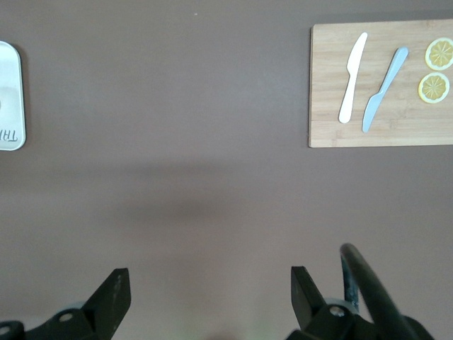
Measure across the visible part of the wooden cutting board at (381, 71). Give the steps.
True span ≈ 23.8 cm
Opposite edges: (381, 22), (381, 145)
Span in the image = 145 - 22 = 123 px
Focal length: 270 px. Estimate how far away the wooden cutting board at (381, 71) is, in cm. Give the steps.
Depth = focal length * true span / span in the image = 270 * 23.8 / 123 = 52.2 cm
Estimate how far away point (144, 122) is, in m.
0.577
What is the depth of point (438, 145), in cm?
56.6
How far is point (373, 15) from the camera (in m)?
0.529
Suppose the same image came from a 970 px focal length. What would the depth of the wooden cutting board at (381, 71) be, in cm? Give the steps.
Depth = focal length * true span / span in the image = 970 * 23.8 / 123 = 187.7 cm
